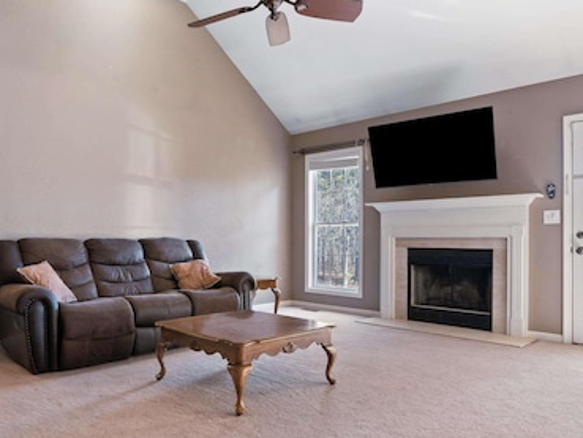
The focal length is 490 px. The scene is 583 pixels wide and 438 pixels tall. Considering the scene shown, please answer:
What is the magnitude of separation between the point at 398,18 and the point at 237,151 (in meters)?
2.34

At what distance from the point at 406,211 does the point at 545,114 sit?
160 cm

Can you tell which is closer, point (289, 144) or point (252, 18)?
point (252, 18)

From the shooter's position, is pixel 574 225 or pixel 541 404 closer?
pixel 541 404

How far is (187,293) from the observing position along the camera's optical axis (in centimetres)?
423

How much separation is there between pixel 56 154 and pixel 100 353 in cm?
200

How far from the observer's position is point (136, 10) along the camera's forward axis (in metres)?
5.08

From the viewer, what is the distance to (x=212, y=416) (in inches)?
101

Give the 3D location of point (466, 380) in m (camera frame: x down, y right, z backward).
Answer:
(1.10, 1.17, -3.47)

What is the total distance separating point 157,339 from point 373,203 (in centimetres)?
328

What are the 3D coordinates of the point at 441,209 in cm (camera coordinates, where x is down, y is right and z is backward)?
(-9, 159, -563)

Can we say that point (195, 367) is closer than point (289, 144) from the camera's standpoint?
Yes

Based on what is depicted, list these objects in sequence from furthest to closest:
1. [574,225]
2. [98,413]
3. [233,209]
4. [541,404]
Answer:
[233,209] → [574,225] → [541,404] → [98,413]

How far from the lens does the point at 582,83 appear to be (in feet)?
16.1

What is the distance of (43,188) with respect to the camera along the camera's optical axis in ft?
13.9

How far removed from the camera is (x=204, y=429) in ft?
7.81

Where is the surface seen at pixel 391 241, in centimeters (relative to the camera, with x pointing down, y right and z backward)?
(27, 113, -598)

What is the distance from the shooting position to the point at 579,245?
487 centimetres

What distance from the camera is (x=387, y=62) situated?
5.48 m

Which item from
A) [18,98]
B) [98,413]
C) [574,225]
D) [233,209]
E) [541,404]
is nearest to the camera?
[98,413]

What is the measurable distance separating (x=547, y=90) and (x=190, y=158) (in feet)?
11.9

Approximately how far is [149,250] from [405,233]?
2922mm

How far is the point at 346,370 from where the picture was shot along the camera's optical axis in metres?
3.59
